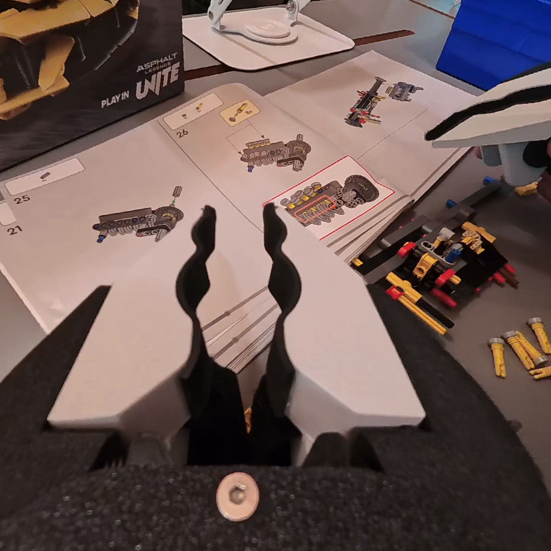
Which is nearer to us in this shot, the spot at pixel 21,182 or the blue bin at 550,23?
The spot at pixel 21,182.
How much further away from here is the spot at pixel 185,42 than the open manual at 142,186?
Approximately 169 mm.
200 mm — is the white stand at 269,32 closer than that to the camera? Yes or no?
No.
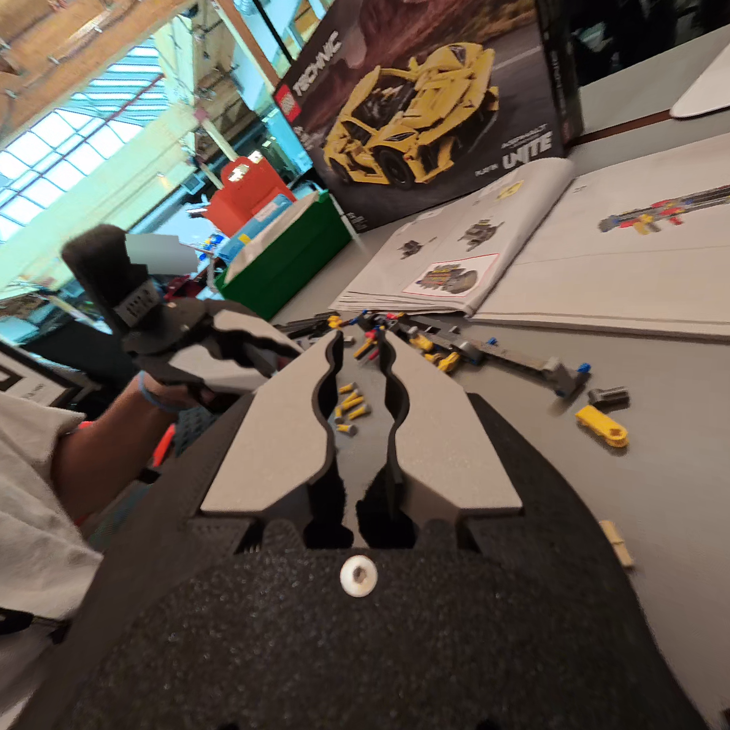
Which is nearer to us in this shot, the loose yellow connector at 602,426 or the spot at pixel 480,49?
The loose yellow connector at 602,426.
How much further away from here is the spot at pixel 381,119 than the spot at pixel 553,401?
Approximately 250 mm.
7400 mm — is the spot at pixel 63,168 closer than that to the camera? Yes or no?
Yes.
